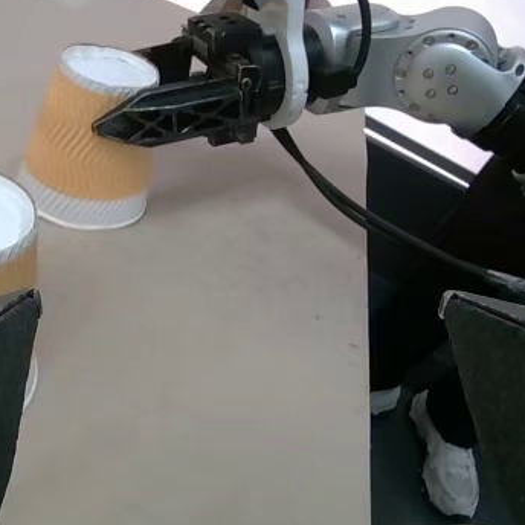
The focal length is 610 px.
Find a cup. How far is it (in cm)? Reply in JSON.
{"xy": [86, 179], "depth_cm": 34.3}
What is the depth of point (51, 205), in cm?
35.5
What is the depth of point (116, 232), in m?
0.385
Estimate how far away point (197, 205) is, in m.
0.427
